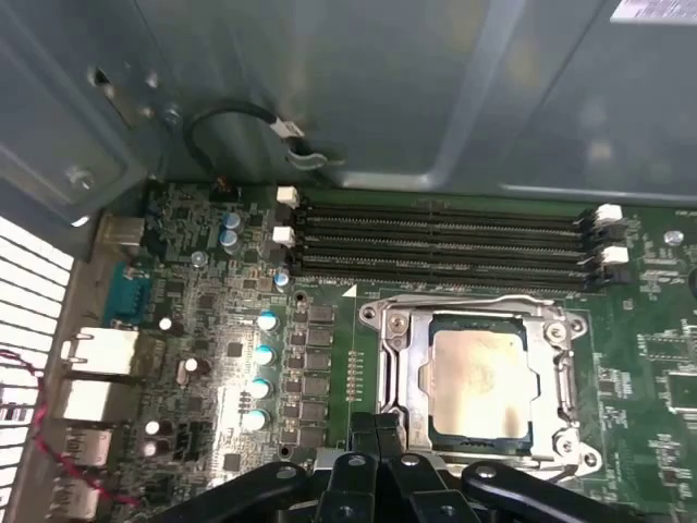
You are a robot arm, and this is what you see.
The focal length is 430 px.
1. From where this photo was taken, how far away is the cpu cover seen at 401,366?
I'd estimate 0.184 metres.
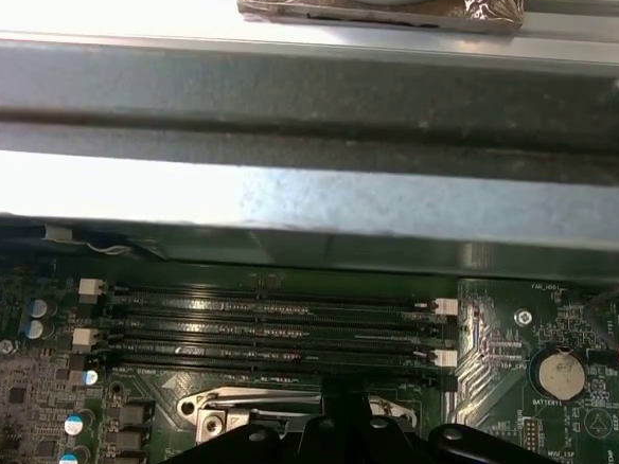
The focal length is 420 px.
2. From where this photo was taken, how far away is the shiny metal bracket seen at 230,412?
I'd estimate 0.176 metres.
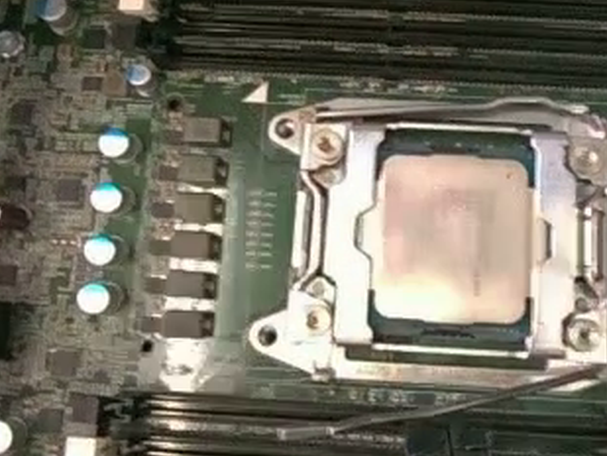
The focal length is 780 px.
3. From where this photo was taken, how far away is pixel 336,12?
I'd estimate 0.217 metres.
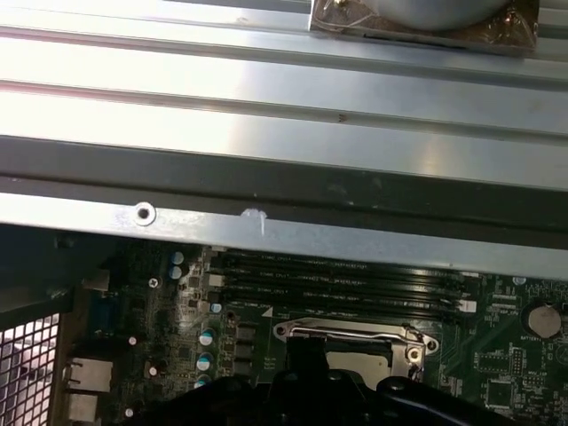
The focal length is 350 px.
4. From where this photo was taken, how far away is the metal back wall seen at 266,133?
I'd estimate 0.248 metres.
